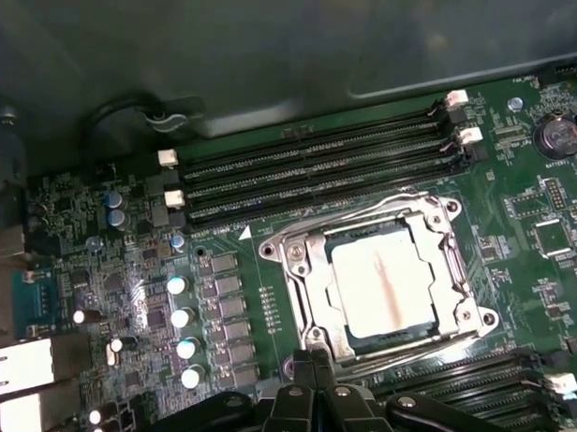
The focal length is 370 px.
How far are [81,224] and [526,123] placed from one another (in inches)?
9.30

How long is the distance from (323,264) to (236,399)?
0.080 m

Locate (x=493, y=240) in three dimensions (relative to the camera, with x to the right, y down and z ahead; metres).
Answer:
(0.101, 0.012, 0.181)

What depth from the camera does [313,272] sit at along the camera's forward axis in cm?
17.1

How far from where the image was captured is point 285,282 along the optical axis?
175mm

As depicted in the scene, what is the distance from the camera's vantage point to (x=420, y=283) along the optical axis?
0.553 feet

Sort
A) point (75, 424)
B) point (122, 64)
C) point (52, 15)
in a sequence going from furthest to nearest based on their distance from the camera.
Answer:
1. point (75, 424)
2. point (122, 64)
3. point (52, 15)

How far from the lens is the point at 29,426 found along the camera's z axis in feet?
0.447

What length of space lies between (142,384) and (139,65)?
0.135 meters

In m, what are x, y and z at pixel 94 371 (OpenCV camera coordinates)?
(-0.088, 0.071, 0.166)

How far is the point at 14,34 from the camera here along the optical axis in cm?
11.1

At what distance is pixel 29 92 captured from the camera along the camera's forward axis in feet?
0.441

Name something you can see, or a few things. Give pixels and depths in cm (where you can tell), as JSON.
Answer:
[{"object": "thin wire lever", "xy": [365, 209]}, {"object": "cpu cover", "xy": [307, 290], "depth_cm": 17.0}]

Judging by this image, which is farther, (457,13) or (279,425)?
(457,13)

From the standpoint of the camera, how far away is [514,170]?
0.190 metres

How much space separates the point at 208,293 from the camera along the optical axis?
0.568 feet

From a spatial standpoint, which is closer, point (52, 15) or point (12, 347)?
point (52, 15)

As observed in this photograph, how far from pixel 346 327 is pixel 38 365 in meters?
0.125
